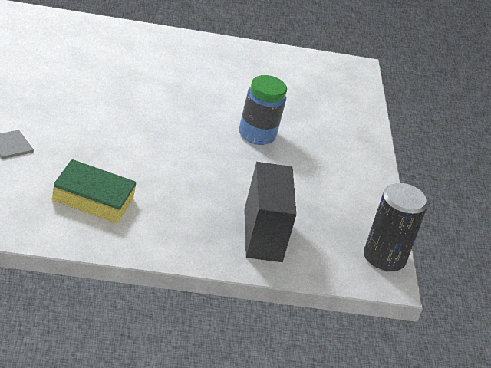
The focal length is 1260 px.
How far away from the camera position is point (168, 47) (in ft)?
7.21

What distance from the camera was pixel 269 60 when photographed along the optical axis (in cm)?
223.2

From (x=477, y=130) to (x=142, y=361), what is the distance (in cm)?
144.4

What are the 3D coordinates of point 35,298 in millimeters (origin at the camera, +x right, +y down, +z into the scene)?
(-475, 259, 2842)

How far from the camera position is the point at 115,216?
180.4cm

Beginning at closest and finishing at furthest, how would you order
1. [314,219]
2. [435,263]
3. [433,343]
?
[314,219]
[433,343]
[435,263]

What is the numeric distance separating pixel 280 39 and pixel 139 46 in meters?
1.77

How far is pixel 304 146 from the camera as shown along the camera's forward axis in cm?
205.1

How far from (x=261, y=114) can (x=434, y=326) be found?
3.988ft

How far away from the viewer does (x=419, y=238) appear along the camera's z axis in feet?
10.76

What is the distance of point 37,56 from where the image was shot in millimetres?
2101

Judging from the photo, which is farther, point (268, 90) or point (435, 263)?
point (435, 263)

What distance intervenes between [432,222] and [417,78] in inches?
27.52

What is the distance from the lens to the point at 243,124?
2.02 metres

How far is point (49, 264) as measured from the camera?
1737 mm

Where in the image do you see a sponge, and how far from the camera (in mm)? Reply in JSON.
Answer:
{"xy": [93, 191], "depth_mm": 1808}

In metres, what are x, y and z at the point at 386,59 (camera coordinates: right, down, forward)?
(0.442, -0.391, 3.945)

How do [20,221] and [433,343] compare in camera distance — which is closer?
[20,221]

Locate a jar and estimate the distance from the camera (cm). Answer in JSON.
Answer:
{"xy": [263, 110], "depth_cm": 197.9}
